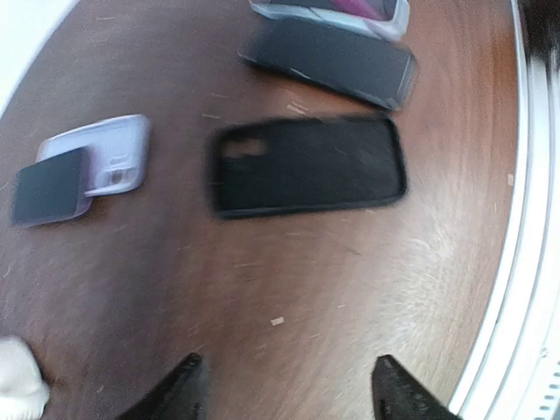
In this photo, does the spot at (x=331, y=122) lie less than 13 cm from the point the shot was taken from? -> No.
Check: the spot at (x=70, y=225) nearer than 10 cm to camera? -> No.
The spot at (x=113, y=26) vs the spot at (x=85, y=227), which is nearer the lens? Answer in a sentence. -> That's the spot at (x=85, y=227).
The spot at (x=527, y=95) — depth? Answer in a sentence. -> The camera is 21.6 cm from the spot at (x=527, y=95).
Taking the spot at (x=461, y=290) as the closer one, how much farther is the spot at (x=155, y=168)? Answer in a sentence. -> My estimate is 4.9 cm.
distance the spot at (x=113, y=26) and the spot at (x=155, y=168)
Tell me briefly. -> approx 26.1 cm
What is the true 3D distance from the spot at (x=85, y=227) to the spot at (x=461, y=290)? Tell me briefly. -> Just about 34.2 cm.
